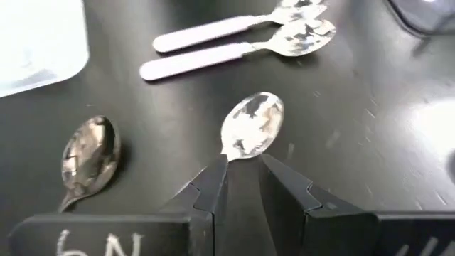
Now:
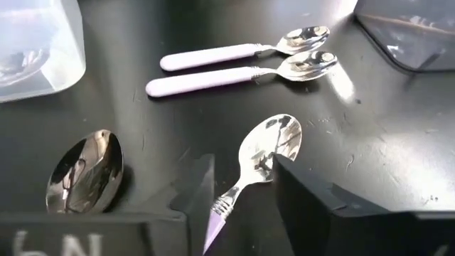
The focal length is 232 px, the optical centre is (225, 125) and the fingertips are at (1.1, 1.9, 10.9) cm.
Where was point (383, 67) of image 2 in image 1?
[392, 32]
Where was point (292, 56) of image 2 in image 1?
[284, 29]
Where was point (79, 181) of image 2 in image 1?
[84, 163]
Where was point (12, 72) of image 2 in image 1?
[25, 66]
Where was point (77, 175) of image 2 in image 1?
[81, 158]
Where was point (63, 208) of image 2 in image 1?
[73, 182]
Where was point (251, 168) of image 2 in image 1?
[231, 145]
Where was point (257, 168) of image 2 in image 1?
[235, 147]
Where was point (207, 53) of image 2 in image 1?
[198, 31]
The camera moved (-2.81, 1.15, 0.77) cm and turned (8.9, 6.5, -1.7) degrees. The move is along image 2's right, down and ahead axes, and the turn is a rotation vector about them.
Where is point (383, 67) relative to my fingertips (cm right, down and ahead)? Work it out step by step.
In image 1: (392, 32)
Lens distortion: small
Without the rotation = (392, 32) rotated by (-8.9, -6.5, 1.7) degrees = (351, 80)
Shift in x = 351 - 383 = -32 px
Pixels from centre = 351 - 225 = 126 px
Depth = (focal length * move right - pixels from centre * move ahead) / shift = (232 * (-2.81) - 126 * 0.77) / (-32) = (-651.92 - 97.02) / (-32) = -748.94 / (-32) = 23.4 cm
Right of the camera ~ 16.1 cm
Down from the camera ~ -5.9 cm
From the fingertips = (right, down, depth) - fingertips = (16.1, -5.9, 23.4) - (1.1, 1.9, 10.9) = (15.0, -7.8, 12.5) cm
Between the fingers? no
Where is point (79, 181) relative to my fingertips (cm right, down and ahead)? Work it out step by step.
In image 1: (84, 163)
Lens distortion: small
Without the rotation = (84, 163) rotated by (-8.9, -6.5, 1.7) degrees = (37, 201)
Shift in x = 37 - 79 = -42 px
Pixels from centre = 37 - 225 = -188 px
Depth = (focal length * move right - pixels from centre * move ahead) / shift = (232 * (-2.81) - (-188) * 0.77) / (-42) = (-651.92 - (-144.76)) / (-42) = -507.16 / (-42) = 12.1 cm
Right of the camera = (x - centre x) * depth / focal length = (79 - 225) * 12.1 / 232 = -7.6 cm
Down from the camera = (y - centre y) * depth / focal length = (181 - 125) * 12.1 / 232 = 2.9 cm
From the fingertips = (right, down, depth) - fingertips = (-7.6, 2.9, 12.1) - (1.1, 1.9, 10.9) = (-8.7, 1.0, 1.2) cm
Between the fingers? no
